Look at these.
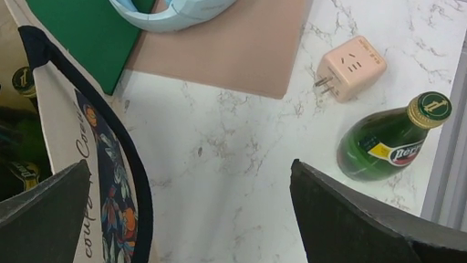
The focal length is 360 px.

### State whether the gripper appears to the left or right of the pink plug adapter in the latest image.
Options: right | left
left

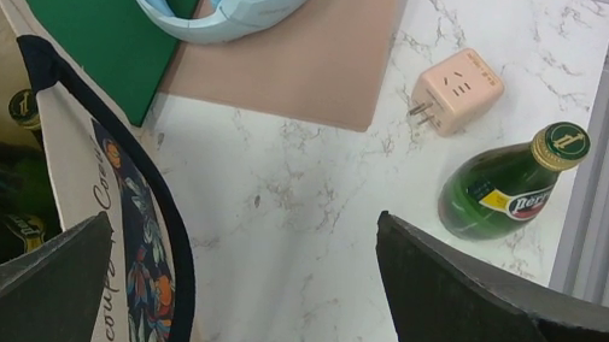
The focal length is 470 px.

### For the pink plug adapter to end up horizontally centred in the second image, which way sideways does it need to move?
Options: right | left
left

